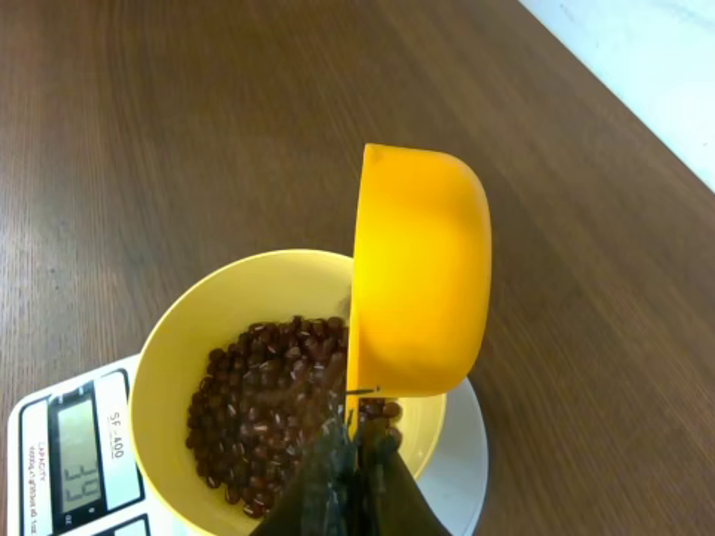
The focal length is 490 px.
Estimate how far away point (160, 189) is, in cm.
35.1
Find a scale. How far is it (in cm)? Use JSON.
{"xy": [79, 490], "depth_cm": 22.0}
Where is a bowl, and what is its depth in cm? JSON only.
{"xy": [274, 285], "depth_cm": 22.7}
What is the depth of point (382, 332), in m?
0.110
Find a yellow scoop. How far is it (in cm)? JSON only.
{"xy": [419, 273], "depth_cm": 11.1}
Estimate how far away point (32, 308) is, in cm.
29.3
